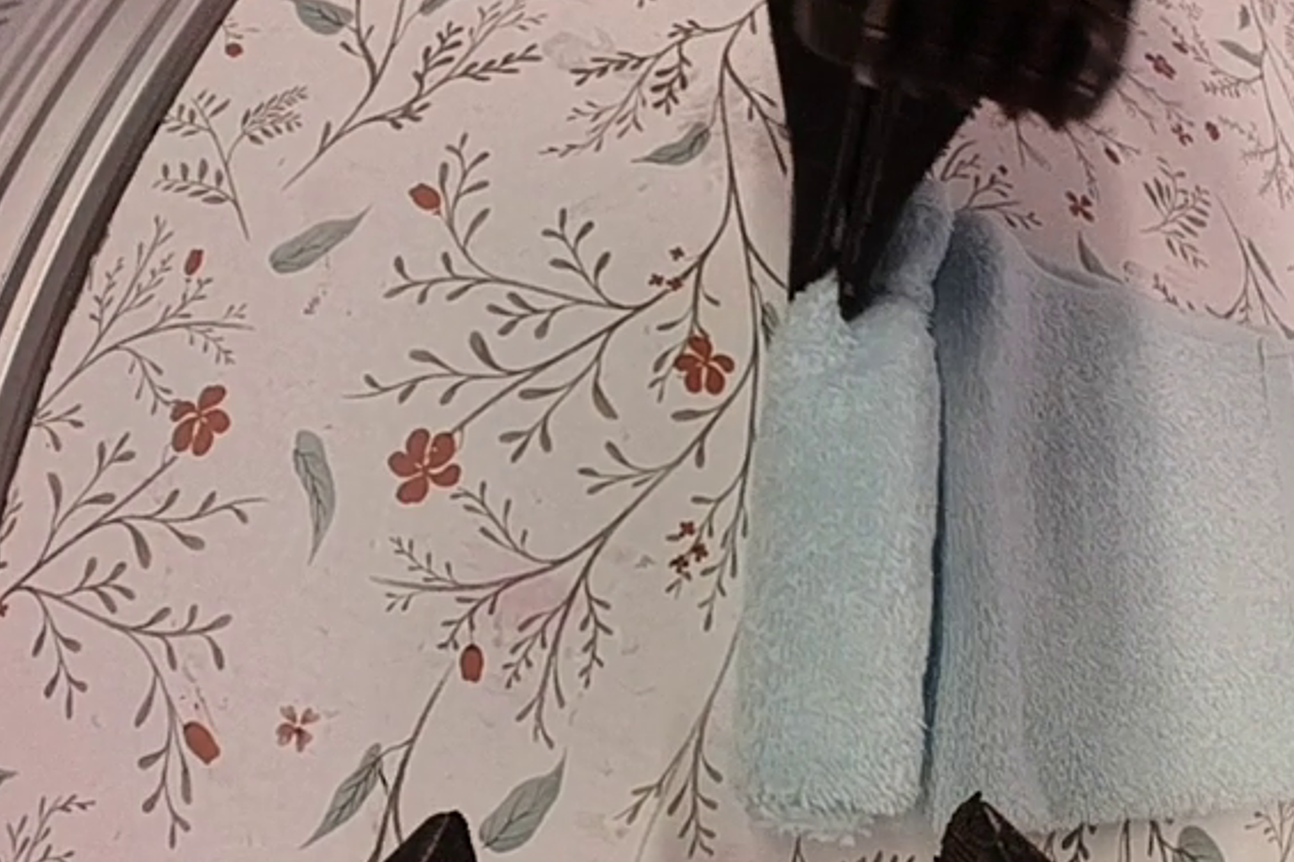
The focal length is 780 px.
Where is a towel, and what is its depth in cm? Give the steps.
Pixel: (845, 457)
Edge pixels: (753, 514), (934, 522)
Apparent size = sqrt((934 - 753)**2 + (522 - 514)**2) = 181 px
Real size ~ 3.8 cm
Depth = focal length * real size / apparent size = 780 * 3.8 / 181 = 16.4 cm
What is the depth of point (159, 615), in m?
0.16
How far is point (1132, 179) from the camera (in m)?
0.25
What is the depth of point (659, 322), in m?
0.20
